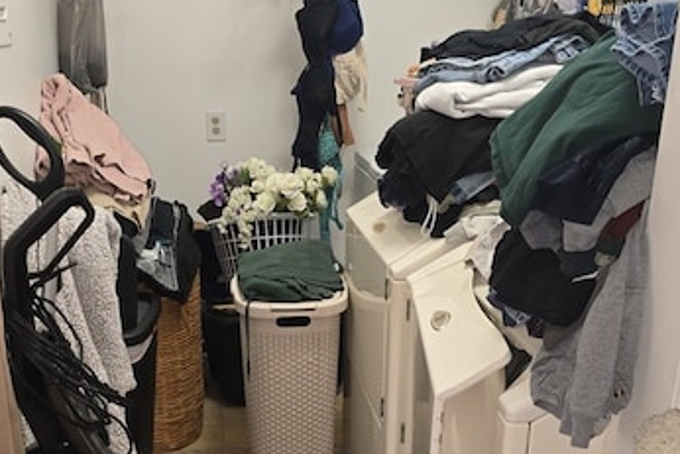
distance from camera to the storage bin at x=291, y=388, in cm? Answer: 281.8 cm.
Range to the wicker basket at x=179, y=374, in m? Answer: 3.124 m.
